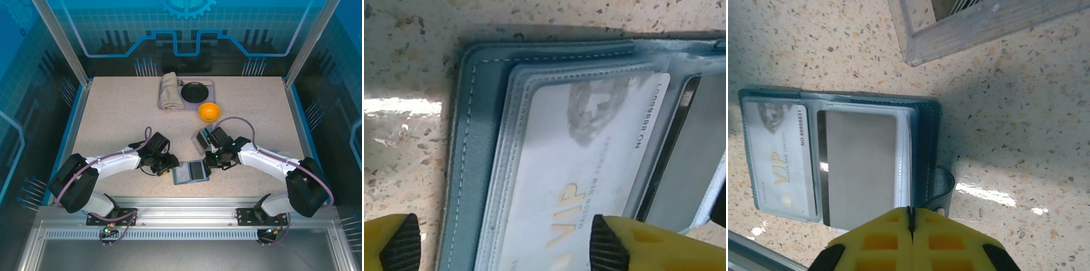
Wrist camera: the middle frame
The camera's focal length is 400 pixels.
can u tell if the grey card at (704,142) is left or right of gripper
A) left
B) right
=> B) right
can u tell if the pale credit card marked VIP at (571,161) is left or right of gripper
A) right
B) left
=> A) right
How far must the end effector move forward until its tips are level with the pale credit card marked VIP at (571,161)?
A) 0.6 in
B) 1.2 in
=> B) 1.2 in
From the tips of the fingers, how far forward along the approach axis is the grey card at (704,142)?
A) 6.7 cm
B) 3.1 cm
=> A) 6.7 cm
